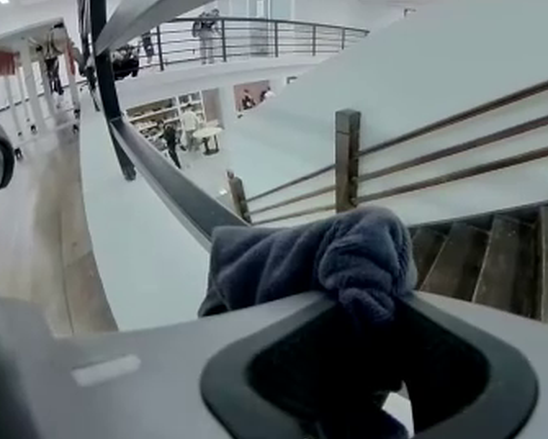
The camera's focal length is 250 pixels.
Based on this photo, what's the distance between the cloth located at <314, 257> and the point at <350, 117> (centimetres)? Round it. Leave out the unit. 170
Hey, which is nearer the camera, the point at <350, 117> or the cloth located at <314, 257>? cloth located at <314, 257>
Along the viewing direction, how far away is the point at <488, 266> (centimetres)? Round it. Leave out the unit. 80
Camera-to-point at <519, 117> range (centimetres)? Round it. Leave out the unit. 74
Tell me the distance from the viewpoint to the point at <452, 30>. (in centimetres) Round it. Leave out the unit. 82
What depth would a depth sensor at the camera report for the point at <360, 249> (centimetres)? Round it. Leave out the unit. 10
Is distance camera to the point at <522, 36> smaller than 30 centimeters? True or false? false
